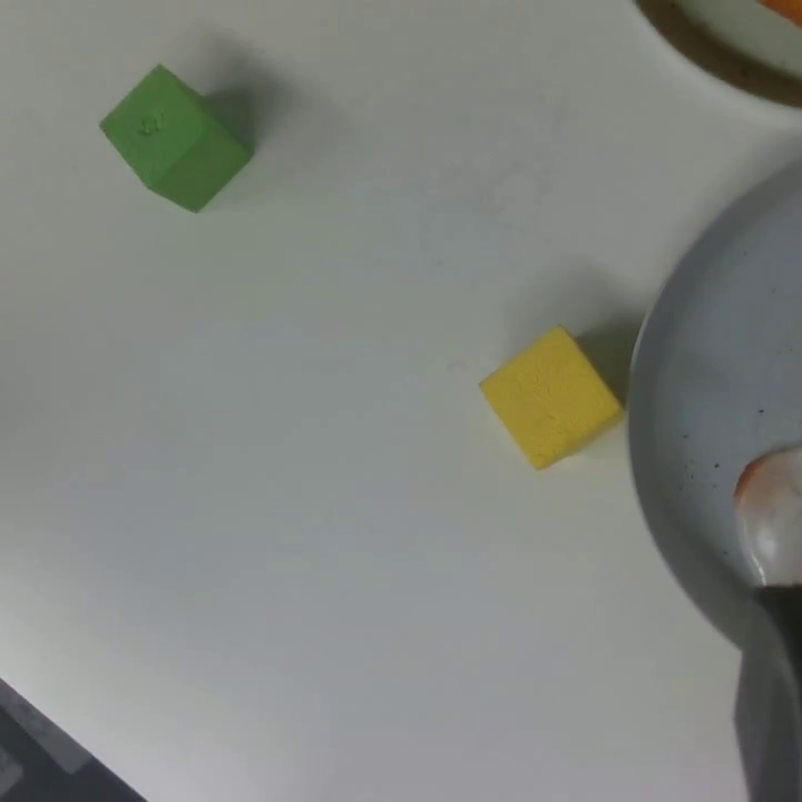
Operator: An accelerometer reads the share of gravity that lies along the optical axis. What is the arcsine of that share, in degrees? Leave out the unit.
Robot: 71
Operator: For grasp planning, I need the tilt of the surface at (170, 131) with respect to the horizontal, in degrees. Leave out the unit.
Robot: 17
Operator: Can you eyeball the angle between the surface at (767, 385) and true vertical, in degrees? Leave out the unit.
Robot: 89
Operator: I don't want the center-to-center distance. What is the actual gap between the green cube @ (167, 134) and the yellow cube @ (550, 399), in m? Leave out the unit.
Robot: 0.143
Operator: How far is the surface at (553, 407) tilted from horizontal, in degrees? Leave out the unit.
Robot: 1
